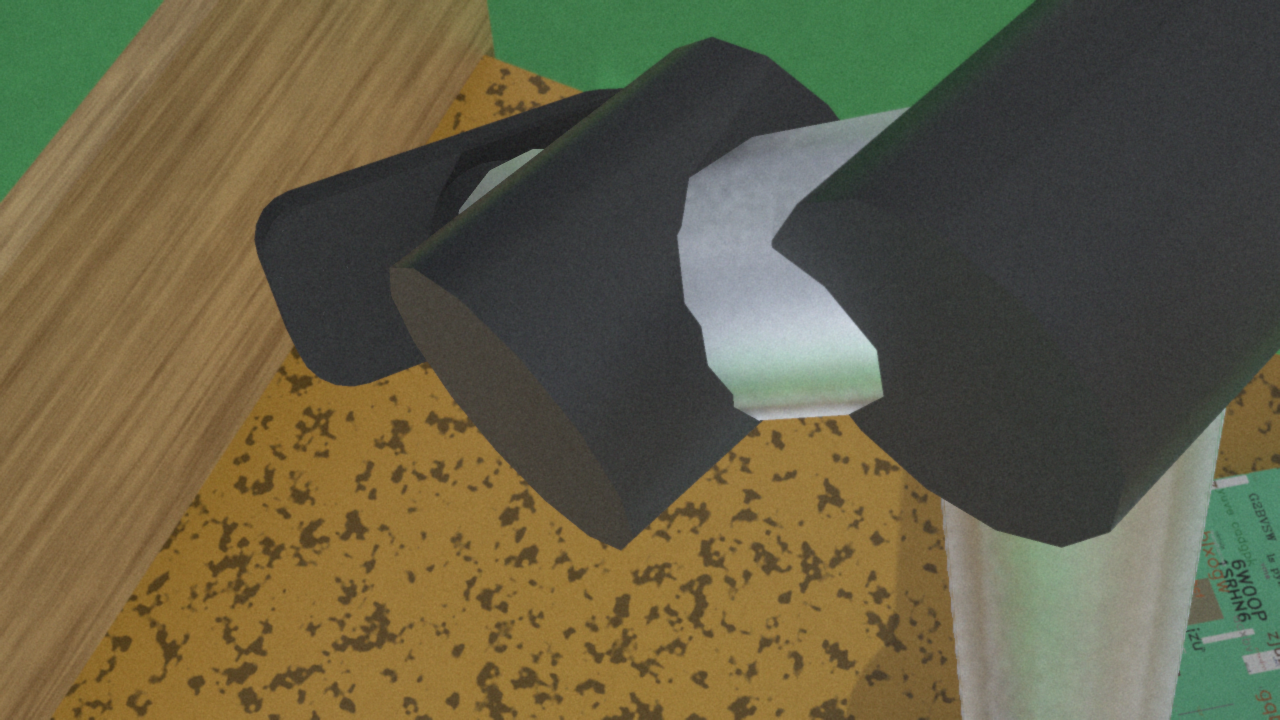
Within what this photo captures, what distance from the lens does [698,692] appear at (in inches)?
24.99

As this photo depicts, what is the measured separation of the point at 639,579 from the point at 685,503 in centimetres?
4.7

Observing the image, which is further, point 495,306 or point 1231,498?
point 1231,498

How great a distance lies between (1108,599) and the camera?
262 millimetres

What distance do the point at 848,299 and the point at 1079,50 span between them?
0.170 ft

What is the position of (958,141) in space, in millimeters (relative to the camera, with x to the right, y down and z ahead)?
(47, -32, 195)

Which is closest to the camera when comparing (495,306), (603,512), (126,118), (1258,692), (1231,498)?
(495,306)

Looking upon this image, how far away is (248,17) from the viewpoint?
556 millimetres

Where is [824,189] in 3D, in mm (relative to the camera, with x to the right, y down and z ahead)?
(29, -27, 205)

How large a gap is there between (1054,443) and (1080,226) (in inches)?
1.31

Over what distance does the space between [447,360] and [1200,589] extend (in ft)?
1.633

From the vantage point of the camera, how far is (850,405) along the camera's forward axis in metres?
0.237

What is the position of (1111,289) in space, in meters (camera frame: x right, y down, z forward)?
(0.065, -0.010, 0.182)

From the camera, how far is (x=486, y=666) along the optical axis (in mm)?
640

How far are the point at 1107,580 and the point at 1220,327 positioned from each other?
0.081 metres

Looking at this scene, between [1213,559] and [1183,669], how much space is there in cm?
5.9

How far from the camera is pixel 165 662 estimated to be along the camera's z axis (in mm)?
641

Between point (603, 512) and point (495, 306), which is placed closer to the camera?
point (495, 306)

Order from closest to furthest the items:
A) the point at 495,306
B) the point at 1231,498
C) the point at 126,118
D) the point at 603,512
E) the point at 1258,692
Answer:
the point at 495,306 → the point at 603,512 → the point at 126,118 → the point at 1258,692 → the point at 1231,498

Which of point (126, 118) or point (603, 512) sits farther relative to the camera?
point (126, 118)

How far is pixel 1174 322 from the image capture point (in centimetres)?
18.5

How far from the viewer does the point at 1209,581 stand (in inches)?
25.24

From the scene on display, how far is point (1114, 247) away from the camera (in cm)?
18.3
